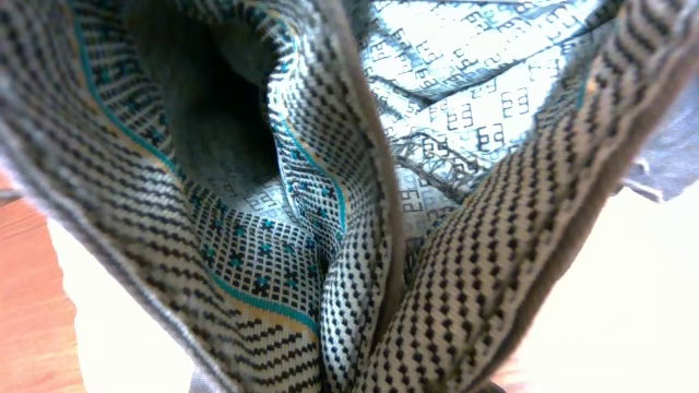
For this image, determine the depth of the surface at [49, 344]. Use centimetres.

roughly 47.5 centimetres

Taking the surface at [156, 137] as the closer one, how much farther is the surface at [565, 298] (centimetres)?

roughly 18.1 centimetres

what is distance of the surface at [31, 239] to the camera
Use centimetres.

roughly 51.1 centimetres

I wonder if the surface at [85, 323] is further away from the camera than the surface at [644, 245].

yes

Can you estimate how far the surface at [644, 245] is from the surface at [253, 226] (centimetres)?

roughly 27.6 centimetres

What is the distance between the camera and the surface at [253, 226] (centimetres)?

roughly 10.9 centimetres

